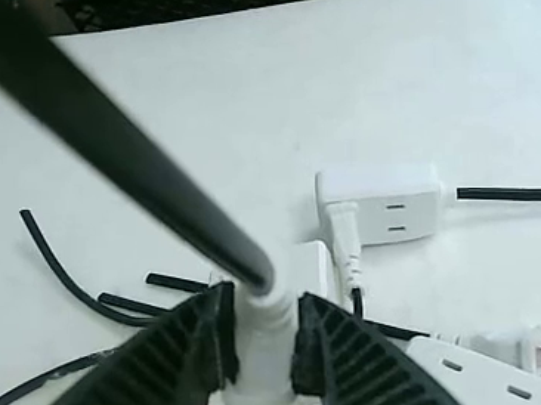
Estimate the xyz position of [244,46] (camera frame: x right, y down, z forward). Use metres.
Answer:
(-0.016, -0.098, 0.423)

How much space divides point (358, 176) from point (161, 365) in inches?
7.01

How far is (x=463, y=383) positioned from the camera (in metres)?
0.207

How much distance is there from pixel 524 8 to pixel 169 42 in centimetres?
22.2

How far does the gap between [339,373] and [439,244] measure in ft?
0.597

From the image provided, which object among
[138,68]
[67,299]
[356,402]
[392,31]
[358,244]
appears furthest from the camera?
[138,68]

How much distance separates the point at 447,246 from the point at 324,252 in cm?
5.6

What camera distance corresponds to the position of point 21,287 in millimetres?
328

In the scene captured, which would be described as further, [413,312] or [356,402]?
[413,312]

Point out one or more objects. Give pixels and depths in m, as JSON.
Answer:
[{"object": "socket", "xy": [382, 207], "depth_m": 0.267}, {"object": "white plug", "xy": [262, 367], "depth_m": 0.126}]

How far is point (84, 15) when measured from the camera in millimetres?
720

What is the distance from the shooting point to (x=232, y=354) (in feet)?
0.414

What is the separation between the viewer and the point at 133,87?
0.426 m

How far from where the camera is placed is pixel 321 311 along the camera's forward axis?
126 millimetres

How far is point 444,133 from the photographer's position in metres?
0.322

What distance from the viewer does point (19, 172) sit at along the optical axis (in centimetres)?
39.6

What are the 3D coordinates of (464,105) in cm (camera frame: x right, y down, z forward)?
(9.6, -4.8, 33.1)

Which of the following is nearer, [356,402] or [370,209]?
[356,402]
